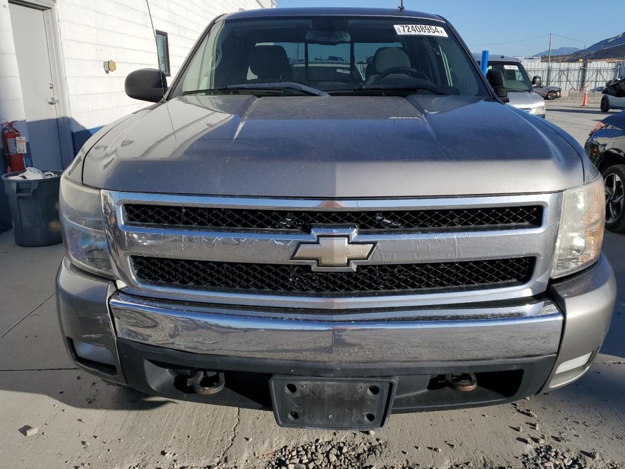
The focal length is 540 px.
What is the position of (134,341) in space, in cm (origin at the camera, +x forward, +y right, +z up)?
(192, -63, -38)

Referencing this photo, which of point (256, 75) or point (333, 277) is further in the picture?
point (256, 75)

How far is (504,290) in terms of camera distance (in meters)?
1.90

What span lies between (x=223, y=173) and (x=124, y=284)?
0.56 meters

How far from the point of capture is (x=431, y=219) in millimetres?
1838

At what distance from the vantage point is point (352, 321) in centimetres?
181

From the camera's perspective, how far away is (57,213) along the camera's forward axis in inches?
199

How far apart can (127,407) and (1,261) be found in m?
2.83

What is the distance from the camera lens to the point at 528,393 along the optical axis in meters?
1.97

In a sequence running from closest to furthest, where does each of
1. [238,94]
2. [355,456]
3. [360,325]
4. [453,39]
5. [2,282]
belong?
[360,325], [355,456], [238,94], [453,39], [2,282]

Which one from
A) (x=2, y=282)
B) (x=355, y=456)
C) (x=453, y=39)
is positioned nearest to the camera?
(x=355, y=456)

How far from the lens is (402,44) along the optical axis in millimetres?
3399

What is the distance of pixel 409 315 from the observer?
184 cm

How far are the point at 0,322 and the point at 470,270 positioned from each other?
10.3 feet

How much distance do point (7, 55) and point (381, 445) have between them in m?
5.53

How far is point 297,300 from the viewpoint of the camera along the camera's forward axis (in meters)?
1.86

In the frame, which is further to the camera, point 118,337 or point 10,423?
point 10,423

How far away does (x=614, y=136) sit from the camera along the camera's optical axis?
5.45 m

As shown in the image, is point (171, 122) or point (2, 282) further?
point (2, 282)

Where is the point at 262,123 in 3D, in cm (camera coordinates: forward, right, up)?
(217, -20, 45)

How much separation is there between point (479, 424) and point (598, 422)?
573mm

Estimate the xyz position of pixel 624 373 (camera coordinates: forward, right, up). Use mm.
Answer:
(2928, 1724, -768)

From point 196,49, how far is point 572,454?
3060 millimetres
